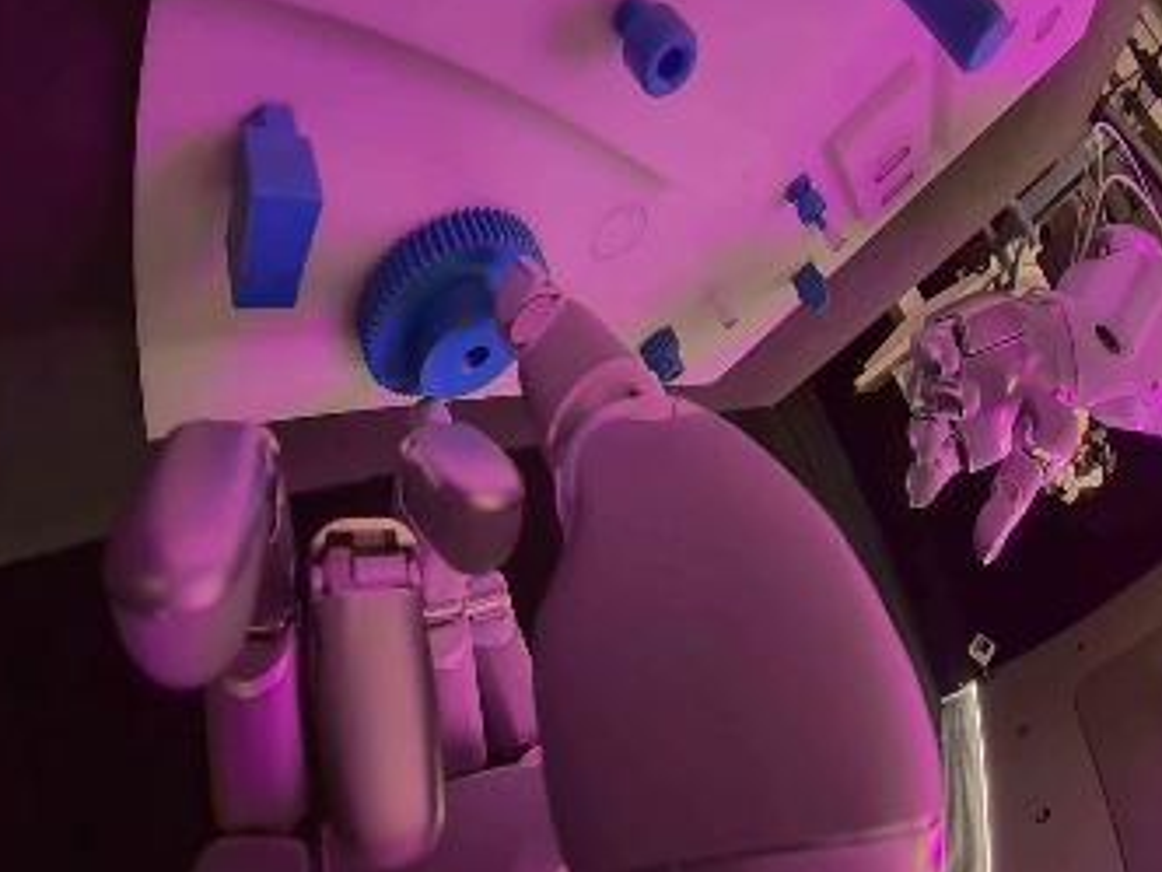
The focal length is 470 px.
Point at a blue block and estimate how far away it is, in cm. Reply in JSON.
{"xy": [278, 197], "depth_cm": 5.8}
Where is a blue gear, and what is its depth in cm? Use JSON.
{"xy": [425, 313], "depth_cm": 11.9}
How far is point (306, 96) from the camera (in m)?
0.07
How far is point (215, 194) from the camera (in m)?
0.07
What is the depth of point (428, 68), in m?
0.08
